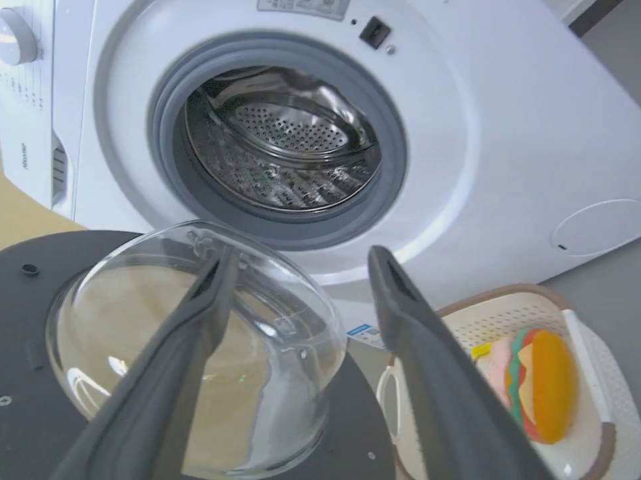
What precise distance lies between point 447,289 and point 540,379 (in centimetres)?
18.8

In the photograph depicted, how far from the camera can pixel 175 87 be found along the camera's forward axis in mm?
363

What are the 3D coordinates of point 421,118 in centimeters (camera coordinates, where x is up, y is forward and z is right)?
(13.5, 36.9, 11.1)

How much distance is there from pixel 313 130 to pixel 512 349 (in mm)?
602

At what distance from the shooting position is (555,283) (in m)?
0.55

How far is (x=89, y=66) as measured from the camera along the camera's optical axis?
0.34 metres

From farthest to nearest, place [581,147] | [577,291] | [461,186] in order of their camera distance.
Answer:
[577,291], [461,186], [581,147]

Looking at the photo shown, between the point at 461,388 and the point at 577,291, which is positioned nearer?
the point at 461,388

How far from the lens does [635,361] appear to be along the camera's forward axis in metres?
0.42

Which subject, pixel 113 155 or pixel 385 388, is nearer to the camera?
pixel 113 155

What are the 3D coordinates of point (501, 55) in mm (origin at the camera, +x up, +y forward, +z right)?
(165, 298, 162)

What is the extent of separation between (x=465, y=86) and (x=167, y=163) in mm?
382

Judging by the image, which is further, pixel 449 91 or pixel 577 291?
pixel 577 291

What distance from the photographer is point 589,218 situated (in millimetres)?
436

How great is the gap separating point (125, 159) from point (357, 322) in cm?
53.8

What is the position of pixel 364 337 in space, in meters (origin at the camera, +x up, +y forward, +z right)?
(-0.223, 0.761, 0.100)

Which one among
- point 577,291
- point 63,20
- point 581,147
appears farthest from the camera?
point 577,291

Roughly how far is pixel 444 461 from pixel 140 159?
0.51 meters

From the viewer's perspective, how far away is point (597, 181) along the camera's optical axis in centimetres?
39.2

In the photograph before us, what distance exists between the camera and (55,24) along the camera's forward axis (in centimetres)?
30.6

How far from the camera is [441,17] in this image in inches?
10.92

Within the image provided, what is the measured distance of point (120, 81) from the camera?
1.181 ft

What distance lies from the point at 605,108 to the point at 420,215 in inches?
8.85
